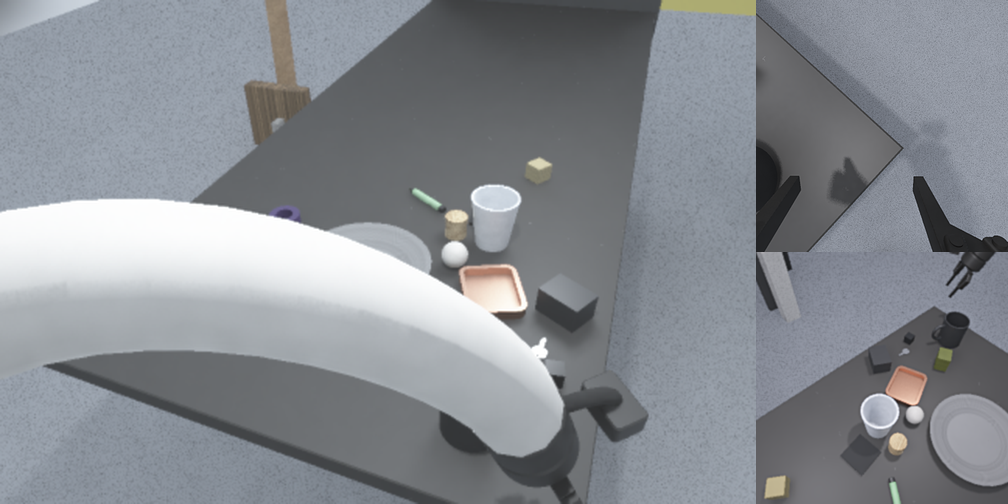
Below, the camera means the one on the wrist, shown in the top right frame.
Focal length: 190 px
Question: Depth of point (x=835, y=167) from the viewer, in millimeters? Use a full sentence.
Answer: Point (x=835, y=167) is at a depth of 199 millimeters.

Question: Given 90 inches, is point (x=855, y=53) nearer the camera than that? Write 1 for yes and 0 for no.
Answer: 1

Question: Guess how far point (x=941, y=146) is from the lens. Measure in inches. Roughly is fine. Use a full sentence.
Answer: Along the camera's viewing axis, point (x=941, y=146) is 37 inches out.

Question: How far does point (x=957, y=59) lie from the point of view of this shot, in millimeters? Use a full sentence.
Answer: From the lens, point (x=957, y=59) is about 995 millimeters away.

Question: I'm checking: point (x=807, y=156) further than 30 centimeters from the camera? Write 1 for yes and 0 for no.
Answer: 0

